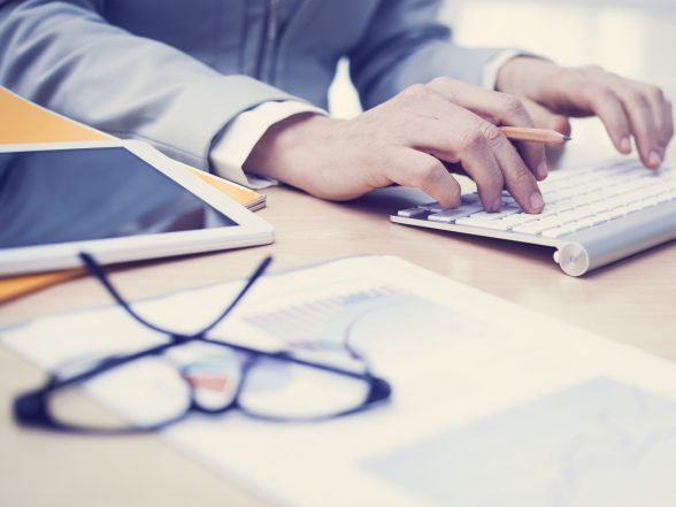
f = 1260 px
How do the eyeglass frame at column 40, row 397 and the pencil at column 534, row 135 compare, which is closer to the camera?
eyeglass frame
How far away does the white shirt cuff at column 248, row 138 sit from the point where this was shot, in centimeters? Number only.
81.3
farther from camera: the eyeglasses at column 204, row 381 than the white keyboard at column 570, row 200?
no
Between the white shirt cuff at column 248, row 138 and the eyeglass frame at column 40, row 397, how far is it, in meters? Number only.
0.328
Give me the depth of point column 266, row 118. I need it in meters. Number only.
0.812
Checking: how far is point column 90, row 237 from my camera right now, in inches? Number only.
25.8
